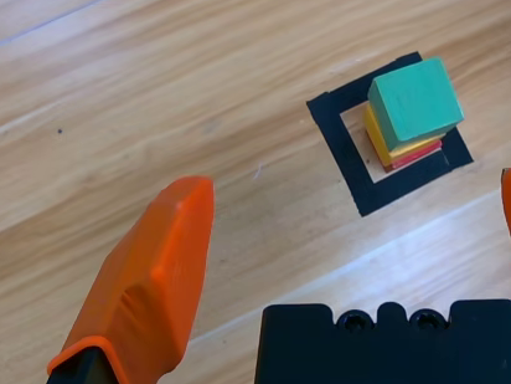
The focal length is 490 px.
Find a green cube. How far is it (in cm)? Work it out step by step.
Position in the image: (413, 101)
Edge pixels: (377, 118), (452, 89)
Size in pixels = sqrt((452 - 377)^2 + (118 - 89)^2) = 80 px
Actual size: about 5.1 cm
Distance from the camera = focal length * actual size / size in pixels = 490 * 5.1 / 80 = 31.2 cm
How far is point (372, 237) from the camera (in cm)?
38.6
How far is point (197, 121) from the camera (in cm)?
39.4
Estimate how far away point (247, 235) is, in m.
0.384
